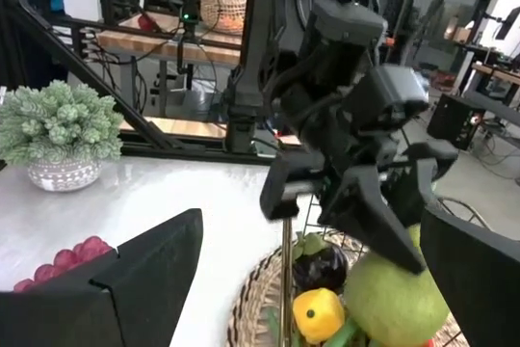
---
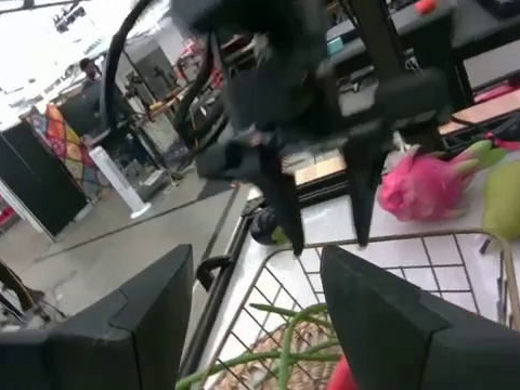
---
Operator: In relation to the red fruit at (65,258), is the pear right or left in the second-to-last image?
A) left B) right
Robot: B)
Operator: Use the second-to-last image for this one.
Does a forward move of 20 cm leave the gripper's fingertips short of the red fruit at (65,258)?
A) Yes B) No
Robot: B)
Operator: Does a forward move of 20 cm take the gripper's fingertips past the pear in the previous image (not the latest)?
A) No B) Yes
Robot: B)
